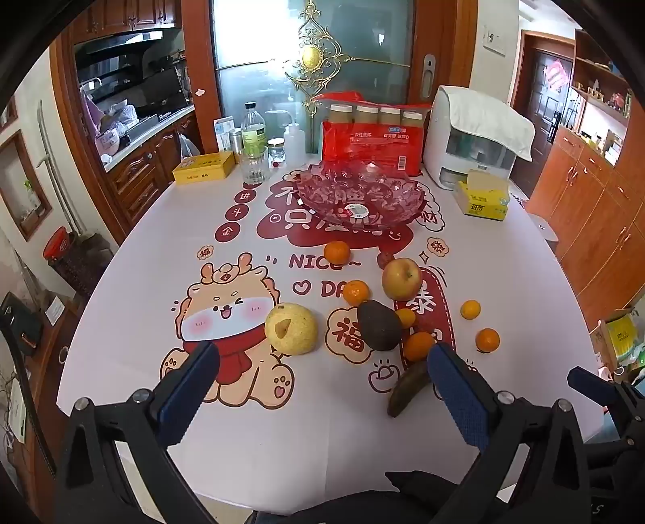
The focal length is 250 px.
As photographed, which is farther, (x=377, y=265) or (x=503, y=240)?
(x=503, y=240)

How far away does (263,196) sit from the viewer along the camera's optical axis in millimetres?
575

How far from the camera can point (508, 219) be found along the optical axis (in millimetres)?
543

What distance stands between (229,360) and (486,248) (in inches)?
21.76

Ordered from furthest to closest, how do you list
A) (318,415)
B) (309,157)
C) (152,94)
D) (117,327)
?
(152,94) → (309,157) → (117,327) → (318,415)

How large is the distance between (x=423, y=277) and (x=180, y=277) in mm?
445

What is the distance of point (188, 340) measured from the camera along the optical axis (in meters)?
0.334

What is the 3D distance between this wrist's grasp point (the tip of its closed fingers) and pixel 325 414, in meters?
0.203

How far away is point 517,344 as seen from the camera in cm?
32.0

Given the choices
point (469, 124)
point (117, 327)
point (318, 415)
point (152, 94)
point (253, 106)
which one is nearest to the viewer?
point (318, 415)

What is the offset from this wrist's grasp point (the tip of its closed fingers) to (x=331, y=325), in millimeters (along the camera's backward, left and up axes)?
(-227, -15, -41)

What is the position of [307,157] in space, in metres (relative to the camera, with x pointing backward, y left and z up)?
(-0.713, 0.042, 0.361)

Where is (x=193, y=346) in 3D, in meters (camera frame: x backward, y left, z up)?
(-0.329, 0.193, -0.110)

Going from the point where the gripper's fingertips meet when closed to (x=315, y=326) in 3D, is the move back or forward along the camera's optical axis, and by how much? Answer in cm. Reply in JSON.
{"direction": "forward", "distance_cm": 17.8}

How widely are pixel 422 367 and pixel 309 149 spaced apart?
74.0 cm

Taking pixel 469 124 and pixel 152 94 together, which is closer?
pixel 469 124

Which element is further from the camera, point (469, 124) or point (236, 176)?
point (236, 176)

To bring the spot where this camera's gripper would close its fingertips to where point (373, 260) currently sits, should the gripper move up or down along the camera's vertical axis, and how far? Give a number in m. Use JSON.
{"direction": "up", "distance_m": 0.057}

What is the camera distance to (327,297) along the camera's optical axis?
0.389m

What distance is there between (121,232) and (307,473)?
1.465 metres

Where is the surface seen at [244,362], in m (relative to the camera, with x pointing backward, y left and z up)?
(-0.318, 0.107, -0.124)

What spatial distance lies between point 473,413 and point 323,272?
365 millimetres

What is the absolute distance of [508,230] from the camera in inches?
20.15

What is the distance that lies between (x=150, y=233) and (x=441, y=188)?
78.1cm

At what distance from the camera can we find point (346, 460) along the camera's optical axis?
23.6cm

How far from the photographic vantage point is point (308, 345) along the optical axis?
0.303 m

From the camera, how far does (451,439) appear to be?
0.241 metres
